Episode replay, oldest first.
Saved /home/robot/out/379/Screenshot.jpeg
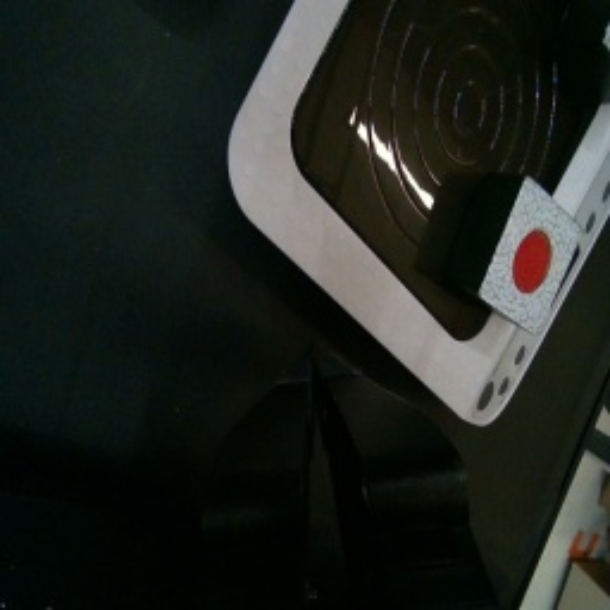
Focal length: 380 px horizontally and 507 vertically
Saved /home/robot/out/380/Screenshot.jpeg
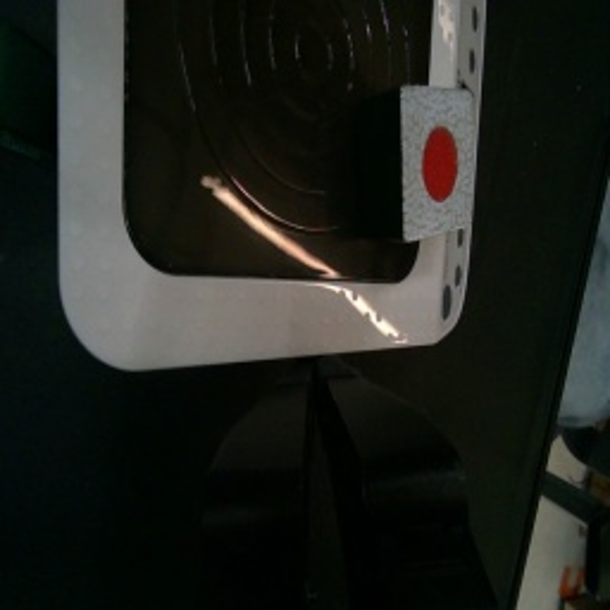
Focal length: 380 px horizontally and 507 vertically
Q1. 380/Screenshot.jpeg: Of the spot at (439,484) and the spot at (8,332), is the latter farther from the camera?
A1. yes

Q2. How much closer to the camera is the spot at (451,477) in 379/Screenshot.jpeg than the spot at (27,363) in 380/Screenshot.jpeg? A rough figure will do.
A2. 6cm

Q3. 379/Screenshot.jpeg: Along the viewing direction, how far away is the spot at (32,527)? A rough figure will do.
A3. ~14cm

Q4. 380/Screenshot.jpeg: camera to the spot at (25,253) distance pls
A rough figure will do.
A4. ~13cm

